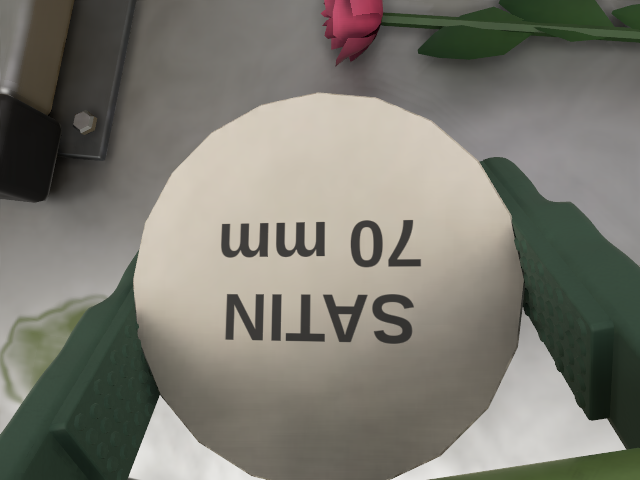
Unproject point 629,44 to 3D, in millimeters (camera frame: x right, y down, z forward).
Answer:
(155, -98, 240)

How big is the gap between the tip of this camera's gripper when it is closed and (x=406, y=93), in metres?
0.14

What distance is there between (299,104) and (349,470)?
3.27 inches

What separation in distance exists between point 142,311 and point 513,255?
8.5cm

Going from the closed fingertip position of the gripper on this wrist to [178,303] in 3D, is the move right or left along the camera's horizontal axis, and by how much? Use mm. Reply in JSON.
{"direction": "left", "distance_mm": 35}

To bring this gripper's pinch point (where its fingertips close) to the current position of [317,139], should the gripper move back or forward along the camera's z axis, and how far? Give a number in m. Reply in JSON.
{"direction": "back", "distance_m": 0.034}

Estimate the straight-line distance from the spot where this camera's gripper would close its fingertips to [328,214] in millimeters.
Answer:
37

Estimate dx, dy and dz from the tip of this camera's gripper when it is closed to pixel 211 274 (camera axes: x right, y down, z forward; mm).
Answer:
(-27, 12, -34)

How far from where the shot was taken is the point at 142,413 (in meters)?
0.11

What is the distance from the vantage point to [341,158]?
0.364 ft

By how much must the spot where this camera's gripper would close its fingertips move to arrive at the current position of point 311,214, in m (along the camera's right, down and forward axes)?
(-0.003, -0.002, -0.036)

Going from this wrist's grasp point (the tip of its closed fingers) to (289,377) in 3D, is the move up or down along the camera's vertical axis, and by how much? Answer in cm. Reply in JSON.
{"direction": "down", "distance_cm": 3.4}

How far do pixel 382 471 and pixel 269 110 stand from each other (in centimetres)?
8.5

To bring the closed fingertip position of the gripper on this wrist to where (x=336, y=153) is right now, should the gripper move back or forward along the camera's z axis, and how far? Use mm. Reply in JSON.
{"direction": "back", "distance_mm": 35}

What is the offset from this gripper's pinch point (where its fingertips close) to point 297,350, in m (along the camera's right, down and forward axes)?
(-0.006, 0.028, -0.040)

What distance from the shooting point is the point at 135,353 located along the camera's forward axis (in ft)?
0.36

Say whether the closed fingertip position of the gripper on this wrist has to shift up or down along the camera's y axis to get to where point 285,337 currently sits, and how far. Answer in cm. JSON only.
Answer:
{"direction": "down", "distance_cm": 2.6}

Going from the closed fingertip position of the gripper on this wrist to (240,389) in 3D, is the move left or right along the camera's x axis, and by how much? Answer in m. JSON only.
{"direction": "left", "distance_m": 0.019}

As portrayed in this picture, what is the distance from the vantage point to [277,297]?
0.355 ft

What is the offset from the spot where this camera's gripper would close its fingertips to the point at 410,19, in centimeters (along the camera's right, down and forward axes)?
(4.3, -10.4, 8.8)
